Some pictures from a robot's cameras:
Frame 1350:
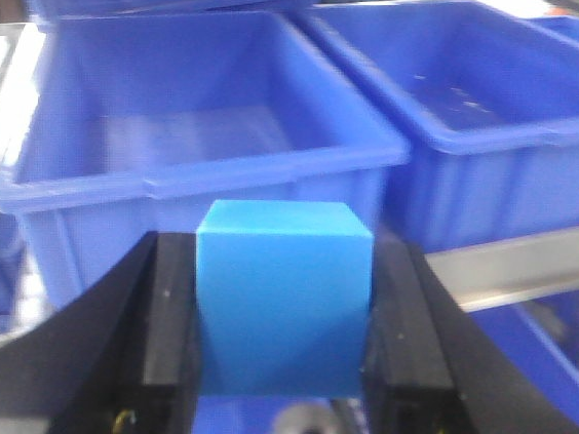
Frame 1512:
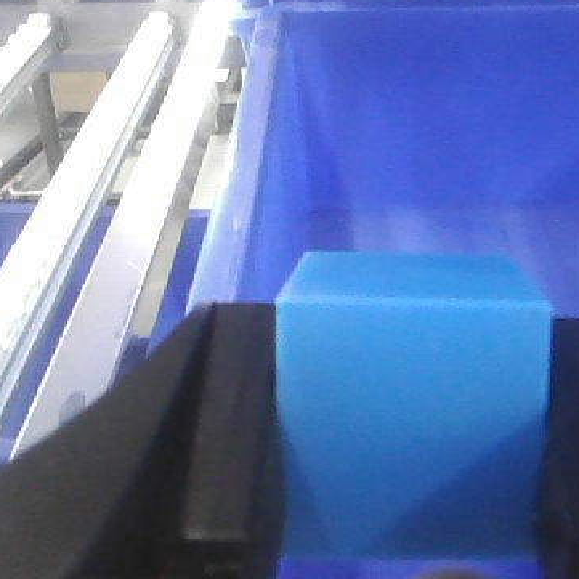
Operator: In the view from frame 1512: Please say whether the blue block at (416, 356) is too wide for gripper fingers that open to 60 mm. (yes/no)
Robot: No
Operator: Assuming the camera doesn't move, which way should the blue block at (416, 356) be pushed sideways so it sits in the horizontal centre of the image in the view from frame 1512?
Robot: Left
